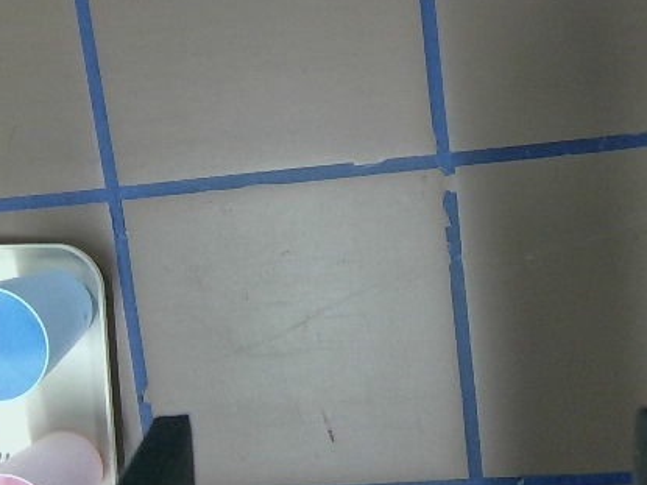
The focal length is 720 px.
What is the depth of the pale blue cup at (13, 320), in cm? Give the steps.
True size ≈ 7.4 cm
Endpoints: (3, 280), (31, 391)
Size in pixels = √((31 - 3)² + (391 - 280)²) = 114 px
Depth = focal length × true size / size in pixels = 720 × 7.4 / 114 = 46.7 cm
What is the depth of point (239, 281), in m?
0.525
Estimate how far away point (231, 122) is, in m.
0.510
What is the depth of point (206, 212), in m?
0.520
